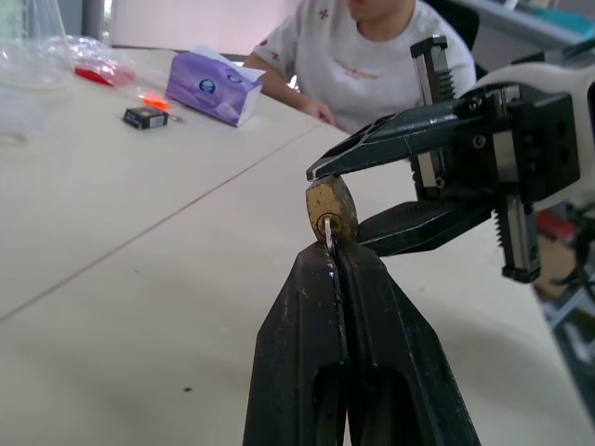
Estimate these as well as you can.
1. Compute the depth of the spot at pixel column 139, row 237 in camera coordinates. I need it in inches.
10.8 inches
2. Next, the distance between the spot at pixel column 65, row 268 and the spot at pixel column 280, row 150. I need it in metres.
0.348 metres
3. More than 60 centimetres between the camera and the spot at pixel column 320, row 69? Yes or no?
Yes
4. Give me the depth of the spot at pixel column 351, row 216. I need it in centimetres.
10.5 centimetres
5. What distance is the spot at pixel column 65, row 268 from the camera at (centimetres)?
22.7 centimetres
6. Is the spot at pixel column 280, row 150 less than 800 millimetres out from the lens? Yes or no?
Yes
